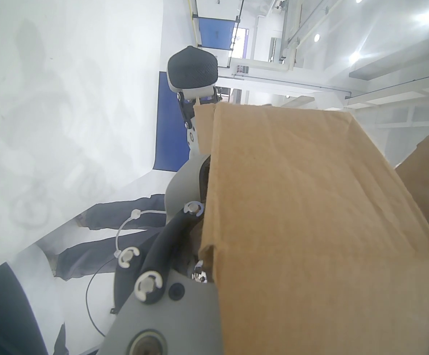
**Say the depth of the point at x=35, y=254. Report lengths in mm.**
It's 510 mm away.

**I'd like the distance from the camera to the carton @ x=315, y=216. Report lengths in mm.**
I'd estimate 65 mm.

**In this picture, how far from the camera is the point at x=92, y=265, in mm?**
I'd say 906 mm.

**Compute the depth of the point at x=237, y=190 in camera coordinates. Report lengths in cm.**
Somewhere near 7.0 cm.

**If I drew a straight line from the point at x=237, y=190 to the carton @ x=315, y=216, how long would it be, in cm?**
Somewhere around 3.1 cm.

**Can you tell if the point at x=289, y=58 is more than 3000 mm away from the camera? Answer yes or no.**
yes

